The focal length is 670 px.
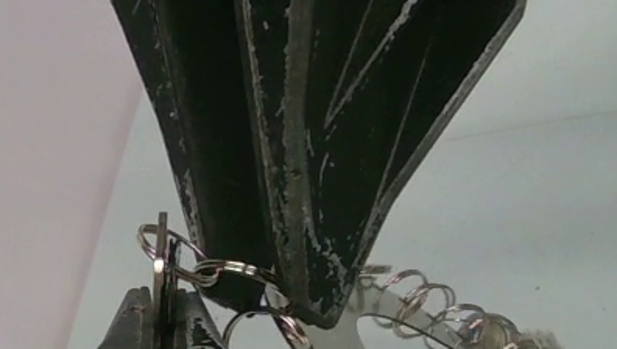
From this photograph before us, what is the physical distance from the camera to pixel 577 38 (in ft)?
1.500

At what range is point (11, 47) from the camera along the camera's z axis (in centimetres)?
70.4

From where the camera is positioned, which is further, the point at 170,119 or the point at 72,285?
the point at 72,285

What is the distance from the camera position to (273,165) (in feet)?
0.389

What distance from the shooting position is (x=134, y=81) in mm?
817

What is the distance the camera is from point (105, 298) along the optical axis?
699mm

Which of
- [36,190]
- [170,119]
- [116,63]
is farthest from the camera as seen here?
[116,63]

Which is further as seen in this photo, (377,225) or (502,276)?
(502,276)

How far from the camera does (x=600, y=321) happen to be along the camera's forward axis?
0.379 m

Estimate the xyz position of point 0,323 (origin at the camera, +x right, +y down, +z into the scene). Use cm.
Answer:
(-33.1, 16.0, 66.9)

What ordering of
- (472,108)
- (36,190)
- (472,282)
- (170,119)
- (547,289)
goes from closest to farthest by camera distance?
1. (170,119)
2. (547,289)
3. (472,282)
4. (472,108)
5. (36,190)

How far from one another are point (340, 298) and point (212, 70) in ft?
0.163

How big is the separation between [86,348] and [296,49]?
65.5cm

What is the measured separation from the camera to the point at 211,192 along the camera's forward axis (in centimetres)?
12.8

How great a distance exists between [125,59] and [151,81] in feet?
2.352

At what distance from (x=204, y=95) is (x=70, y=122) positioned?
26.58 inches

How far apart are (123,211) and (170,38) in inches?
25.35

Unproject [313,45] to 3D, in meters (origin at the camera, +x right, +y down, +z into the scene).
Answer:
(0.000, -0.022, 0.121)

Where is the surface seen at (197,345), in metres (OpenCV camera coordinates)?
(-0.018, 0.027, 0.105)

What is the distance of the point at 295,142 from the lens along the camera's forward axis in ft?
0.387

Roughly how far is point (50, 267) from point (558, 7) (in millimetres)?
549

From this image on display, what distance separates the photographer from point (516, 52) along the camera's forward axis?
48.1 centimetres

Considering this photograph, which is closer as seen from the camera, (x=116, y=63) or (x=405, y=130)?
(x=405, y=130)
